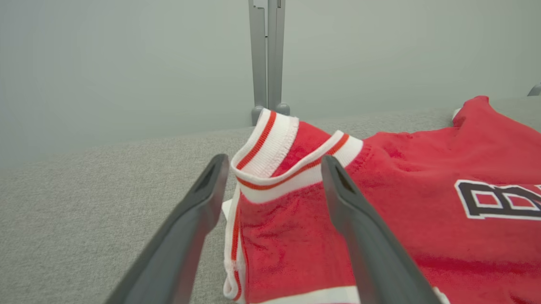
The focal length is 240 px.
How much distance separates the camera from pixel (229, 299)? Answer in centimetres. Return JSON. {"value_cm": 14.8}
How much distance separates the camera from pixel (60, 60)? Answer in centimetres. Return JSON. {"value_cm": 46.6}
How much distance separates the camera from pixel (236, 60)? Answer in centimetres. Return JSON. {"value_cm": 53.4}
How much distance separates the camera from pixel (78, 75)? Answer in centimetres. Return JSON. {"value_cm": 49.0}
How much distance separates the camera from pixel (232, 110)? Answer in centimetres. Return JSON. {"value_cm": 60.9}
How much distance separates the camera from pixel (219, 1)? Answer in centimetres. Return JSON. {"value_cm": 45.7}
